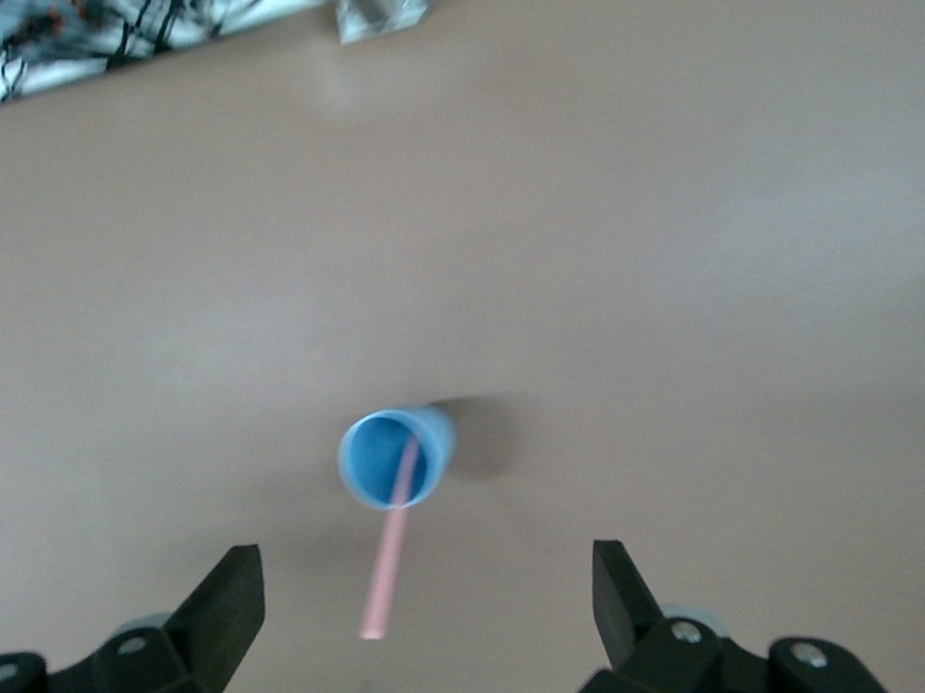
how far sideways is the cup seen at column 393, row 459 from the tool tip
Measure in inches. Round it. Don't use digits.
=> Left by two inches
From the fingertips, how far forward (along the gripper axis) is the cup seen at column 393, row 459 (inches)? Round it. Don't use digits.
=> Fourteen inches
